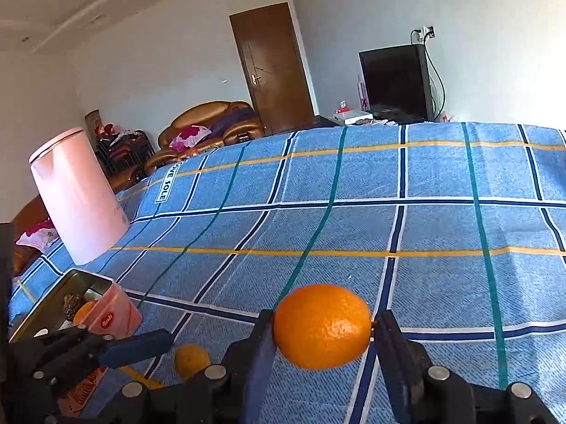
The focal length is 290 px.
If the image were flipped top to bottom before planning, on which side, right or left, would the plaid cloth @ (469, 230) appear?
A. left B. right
B
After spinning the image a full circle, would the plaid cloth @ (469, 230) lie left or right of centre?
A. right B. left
A
